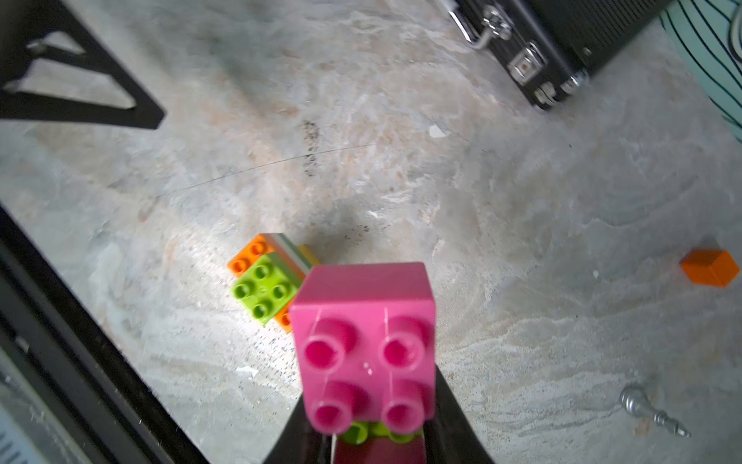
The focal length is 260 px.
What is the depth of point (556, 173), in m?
0.313
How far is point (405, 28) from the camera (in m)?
0.297
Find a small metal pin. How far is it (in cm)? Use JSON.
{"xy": [647, 407], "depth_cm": 30.9}
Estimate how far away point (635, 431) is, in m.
0.318
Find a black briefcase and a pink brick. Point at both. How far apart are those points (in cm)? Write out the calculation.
Black briefcase: pixel (562, 48), depth ≈ 24.8 cm
Pink brick: pixel (363, 341), depth ≈ 6.0 cm
Difference across the image ≈ 25.6 cm
Depth difference = 24.8 − 6.0 = 18.8 cm
Total distance = √(difference across the image² + depth difference²) = √(25.6² + 18.8²) = 31.8 cm
